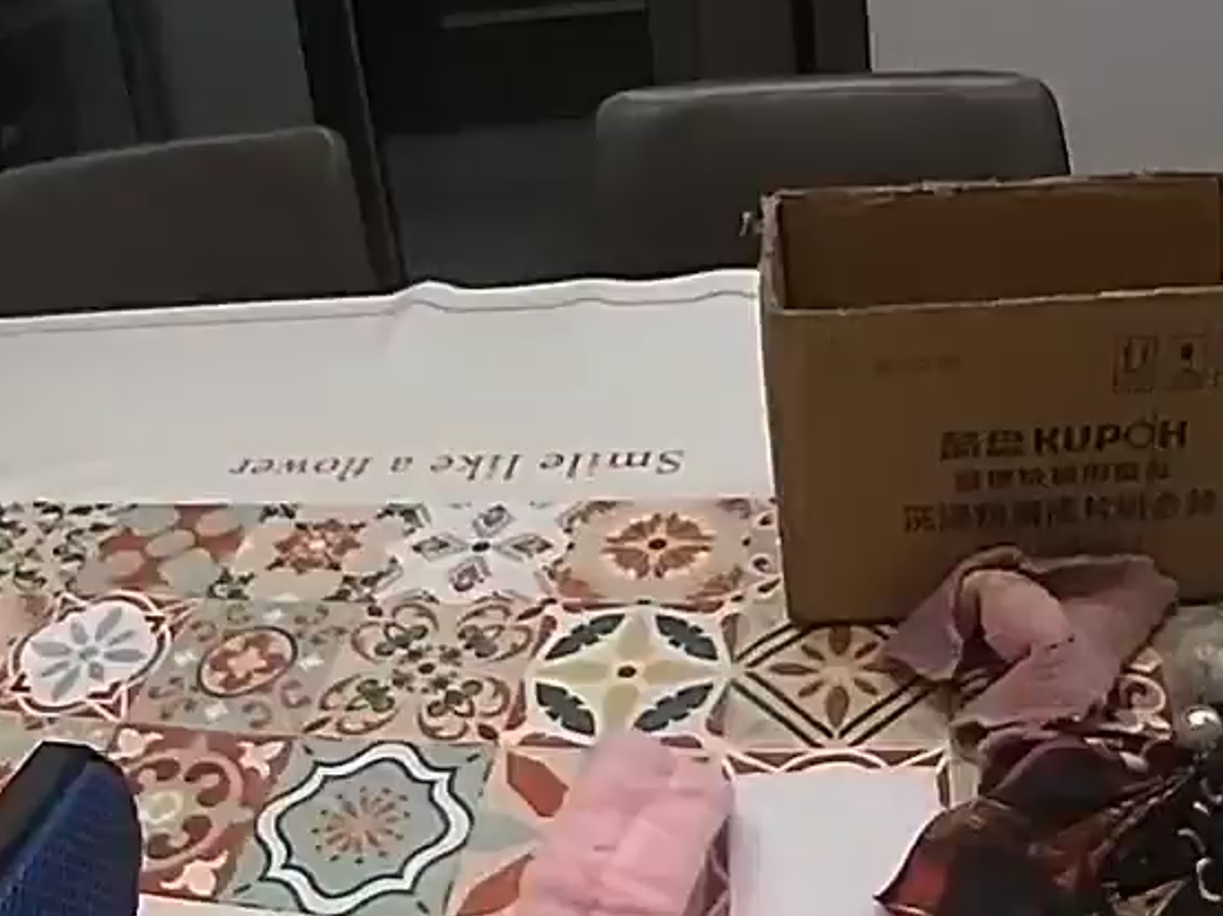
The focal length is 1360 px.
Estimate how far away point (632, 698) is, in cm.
56.4
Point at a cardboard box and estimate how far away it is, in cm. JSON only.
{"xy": [1038, 367], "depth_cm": 52.6}
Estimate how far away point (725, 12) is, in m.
1.915
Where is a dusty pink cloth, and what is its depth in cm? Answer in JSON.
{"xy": [608, 895], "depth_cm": 41.7}
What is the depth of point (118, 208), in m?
1.067
